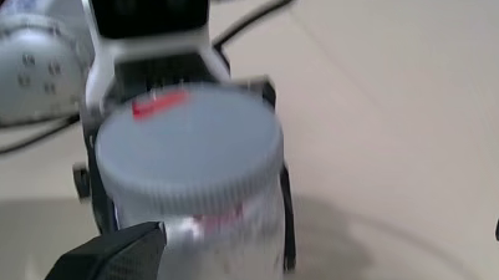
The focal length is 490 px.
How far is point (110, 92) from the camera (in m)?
0.189
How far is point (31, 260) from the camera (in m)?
0.353
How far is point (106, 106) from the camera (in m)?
0.187
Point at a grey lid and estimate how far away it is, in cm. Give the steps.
Position in the image: (192, 149)
Opposite edges: (96, 149), (281, 149)
Apparent size = 281 − 96 = 185 px
Physical size ≈ 4.6 cm
Depth = focal length × physical size ÷ apparent size = 490 × 4.6 ÷ 185 = 12.2 cm
